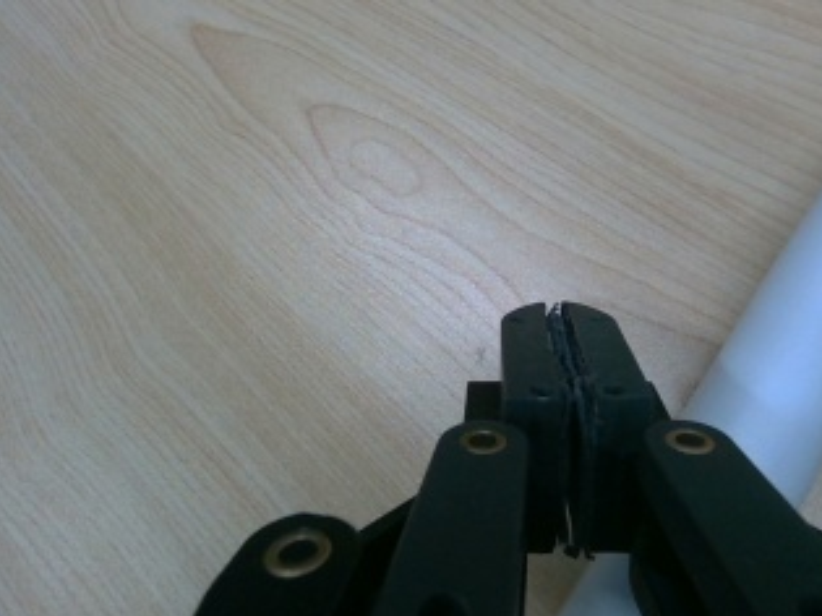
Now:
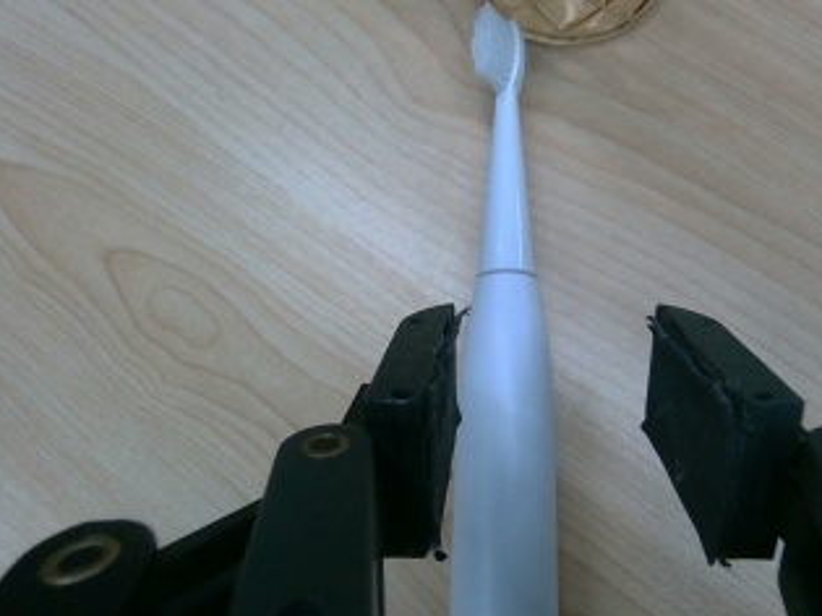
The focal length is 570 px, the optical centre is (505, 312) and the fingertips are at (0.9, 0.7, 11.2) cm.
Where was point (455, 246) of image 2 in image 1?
[684, 107]
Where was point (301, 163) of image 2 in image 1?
[513, 29]
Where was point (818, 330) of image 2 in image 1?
out of view
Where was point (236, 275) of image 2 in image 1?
[442, 129]
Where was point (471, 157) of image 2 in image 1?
[698, 25]
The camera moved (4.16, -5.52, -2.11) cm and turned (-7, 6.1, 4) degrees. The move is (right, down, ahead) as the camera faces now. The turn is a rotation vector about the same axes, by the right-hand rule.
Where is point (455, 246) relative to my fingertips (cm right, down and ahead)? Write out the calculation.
In image 1: (684, 107)
Lens distortion: small
With the camera's turn undone = (684, 107) rotated by (7, -6.1, -4) degrees = (610, 21)
Shift in y = 21 - 246 = -225 px
Pixels from centre = 21 - 312 = -291 px
Depth = (focal length × move down - pixels from centre × move ahead) / shift = (570 × (-5.52) - (-291) × (-2.11)) / (-225) = (-3146.4 - 614.01) / (-225) = -3760.41 / (-225) = 16.7 cm
Right of the camera = (x - centre x) × depth / focal length = (455 - 505) × 16.7 / 570 = -1.5 cm
Down from the camera = (y - centre y) × depth / focal length = (246 - 312) × 16.7 / 570 = -1.9 cm
Offset = (right, down, depth) - fingertips = (-1.5, -1.9, 16.7) - (0.9, 0.7, 11.2) = (-2.4, -2.6, 5.5) cm
Between the fingers? no
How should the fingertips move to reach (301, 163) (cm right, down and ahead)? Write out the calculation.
In image 1: (513, 29)
Lens distortion: small
With the camera's turn undone = (513, 29) rotated by (7, -6.1, -4) degrees = (427, -64)
Shift in y = -64 - 163 = -227 px
Pixels from centre = -64 - 312 = -376 px
Depth = (focal length × move down - pixels from centre × move ahead) / shift = (570 × (-5.52) - (-376) × (-2.11)) / (-227) = (-3146.4 - 793.36) / (-227) = -3939.76 / (-227) = 17.4 cm
Right of the camera = (x - centre x) × depth / focal length = (301 - 505) × 17.4 / 570 = -6.2 cm
Down from the camera = (y - centre y) × depth / focal length = (163 - 312) × 17.4 / 570 = -4.5 cm
Offset = (right, down, depth) - fingertips = (-6.2, -4.5, 17.4) - (0.9, 0.7, 11.2) = (-7.1, -5.2, 6.2) cm
Between the fingers? no
